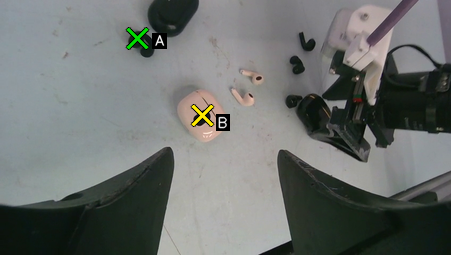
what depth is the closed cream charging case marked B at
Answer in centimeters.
about 23.7 centimetres
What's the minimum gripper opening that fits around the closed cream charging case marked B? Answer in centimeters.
about 4.3 centimetres
